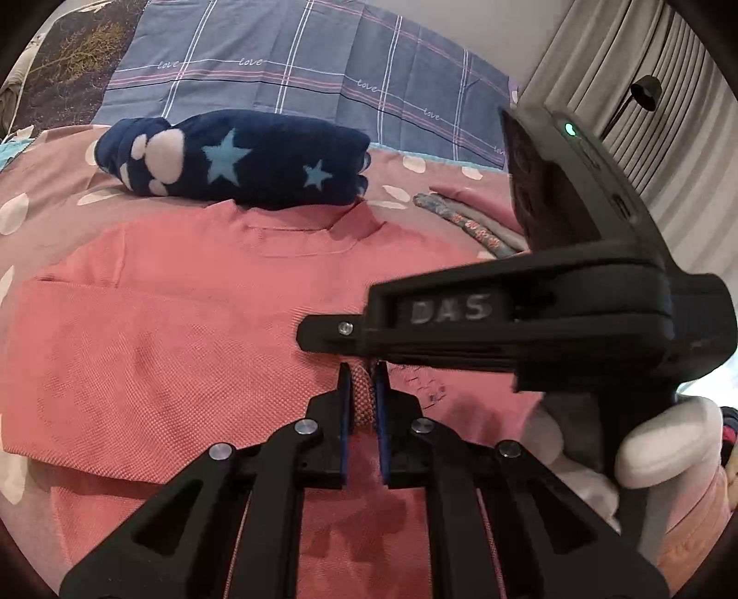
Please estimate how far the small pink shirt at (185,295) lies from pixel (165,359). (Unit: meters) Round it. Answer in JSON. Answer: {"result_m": 0.05}
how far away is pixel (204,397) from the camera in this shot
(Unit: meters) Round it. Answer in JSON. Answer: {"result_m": 0.14}
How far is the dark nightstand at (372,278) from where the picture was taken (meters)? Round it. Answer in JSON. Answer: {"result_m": null}
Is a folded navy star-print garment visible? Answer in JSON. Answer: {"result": true}
